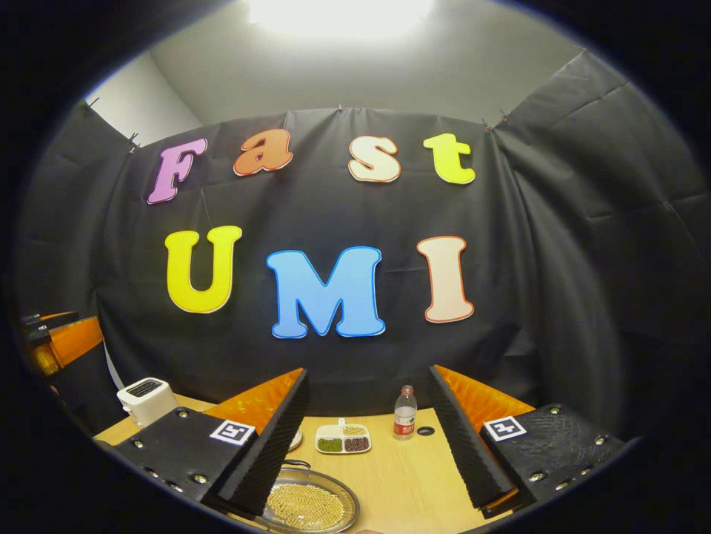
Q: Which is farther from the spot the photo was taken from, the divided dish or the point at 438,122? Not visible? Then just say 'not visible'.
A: the point at 438,122
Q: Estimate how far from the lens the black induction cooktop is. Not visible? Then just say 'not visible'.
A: not visible
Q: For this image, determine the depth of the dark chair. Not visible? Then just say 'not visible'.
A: not visible
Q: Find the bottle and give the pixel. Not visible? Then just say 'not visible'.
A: 404,413
